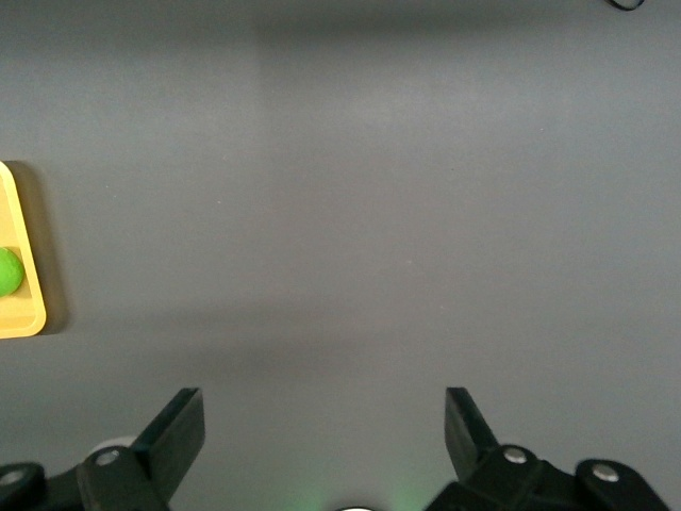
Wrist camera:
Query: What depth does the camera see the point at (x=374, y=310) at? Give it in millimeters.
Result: About 631 millimeters.
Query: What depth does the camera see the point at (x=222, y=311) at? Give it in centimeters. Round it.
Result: About 63 centimeters.
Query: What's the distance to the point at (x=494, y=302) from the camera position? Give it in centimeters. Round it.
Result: About 63 centimeters.
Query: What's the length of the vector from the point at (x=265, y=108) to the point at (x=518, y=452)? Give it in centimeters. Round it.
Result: About 56 centimeters.
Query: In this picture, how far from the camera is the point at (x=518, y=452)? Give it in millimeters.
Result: About 105 millimeters.
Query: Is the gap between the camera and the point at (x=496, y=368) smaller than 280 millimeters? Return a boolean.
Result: False
